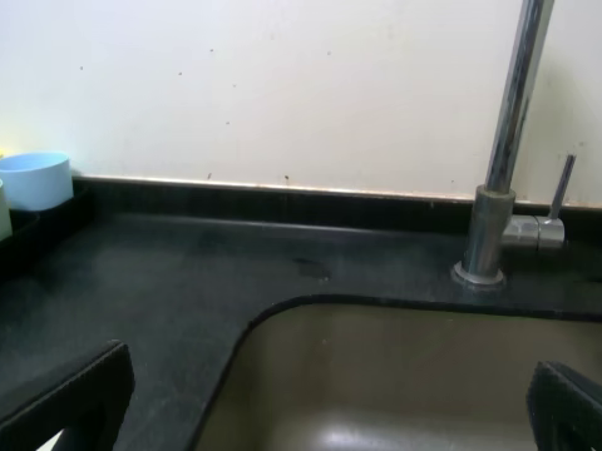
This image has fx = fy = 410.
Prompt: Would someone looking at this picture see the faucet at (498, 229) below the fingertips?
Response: no

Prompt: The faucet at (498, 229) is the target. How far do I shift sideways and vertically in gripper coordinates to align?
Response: 16.1 centimeters to the right, 12.0 centimeters down

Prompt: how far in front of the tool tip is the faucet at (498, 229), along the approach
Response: 28.9 centimeters

